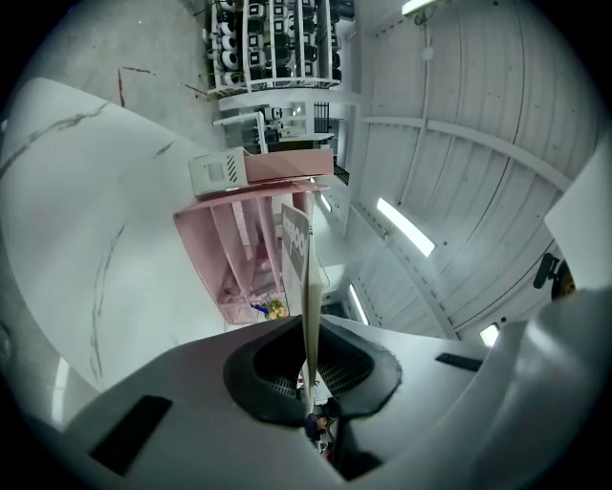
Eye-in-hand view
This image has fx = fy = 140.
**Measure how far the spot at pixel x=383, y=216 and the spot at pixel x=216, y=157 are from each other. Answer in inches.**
Roughly 119.3 inches.

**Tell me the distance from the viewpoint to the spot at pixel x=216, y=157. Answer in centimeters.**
Roughly 25.2 centimeters.

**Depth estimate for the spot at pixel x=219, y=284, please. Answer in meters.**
Roughly 0.338 meters.

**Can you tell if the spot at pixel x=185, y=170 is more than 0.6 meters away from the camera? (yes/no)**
No.

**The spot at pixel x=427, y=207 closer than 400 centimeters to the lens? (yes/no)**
Yes.

